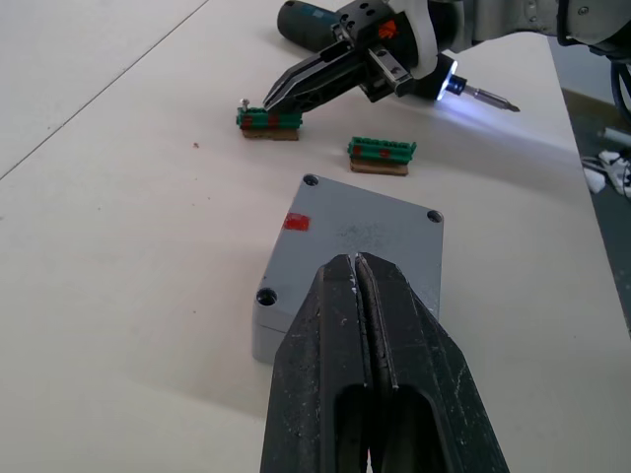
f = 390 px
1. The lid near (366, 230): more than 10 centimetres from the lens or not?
Yes
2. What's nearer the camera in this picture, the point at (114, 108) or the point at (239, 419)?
The point at (239, 419)
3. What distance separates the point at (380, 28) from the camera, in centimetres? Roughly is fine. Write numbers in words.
Twenty-two centimetres
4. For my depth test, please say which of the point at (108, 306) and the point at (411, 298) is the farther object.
The point at (108, 306)
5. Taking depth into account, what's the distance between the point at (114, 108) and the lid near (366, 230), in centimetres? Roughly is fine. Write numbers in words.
Nineteen centimetres
